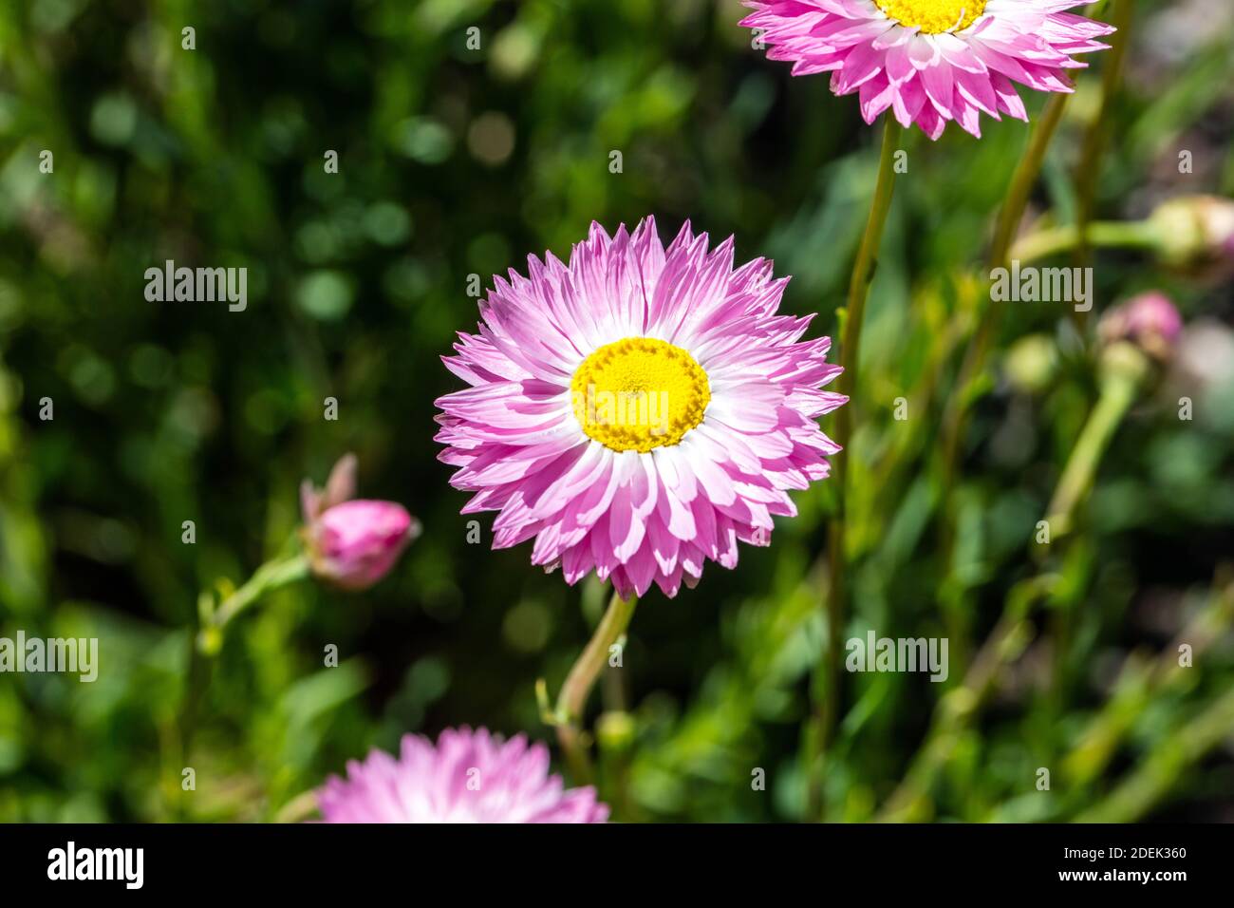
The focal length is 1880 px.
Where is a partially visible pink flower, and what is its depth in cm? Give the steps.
Location: (458, 784)
Opposite edges: (322, 785), (593, 788)
Apparent size = √((593 − 322)² + (788 − 785)²) = 271 px
Real size ≈ 2.4 cm
Depth = focal length × real size / apparent size = 1880 × 2.4 / 271 = 16.6 cm
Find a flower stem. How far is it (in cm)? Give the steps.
Location: (844, 430)
Opposite edges: (814, 805), (888, 114)
Apparent size = √((888 − 814)² + (805 − 114)²) = 695 px
Real size ≈ 5.3 cm
Depth = focal length × real size / apparent size = 1880 × 5.3 / 695 = 14.3 cm
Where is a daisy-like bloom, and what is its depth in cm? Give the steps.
Location: (637, 406)
Opposite edges: (440, 440), (837, 369)
Apparent size = √((837 − 440)² + (440 − 369)²) = 403 px
Real size ≈ 3.0 cm
Depth = focal length × real size / apparent size = 1880 × 3.0 / 403 = 14.0 cm
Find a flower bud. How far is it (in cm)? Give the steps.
Location: (352, 530)
Opposite edges: (307, 480), (383, 576)
Apparent size = √((383 − 307)² + (576 − 480)²) = 122 px
Real size ≈ 1.0 cm
Depth = focal length × real size / apparent size = 1880 × 1.0 / 122 = 15.4 cm
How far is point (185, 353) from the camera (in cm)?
22.1
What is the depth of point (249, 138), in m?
0.205
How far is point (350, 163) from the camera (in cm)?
21.1
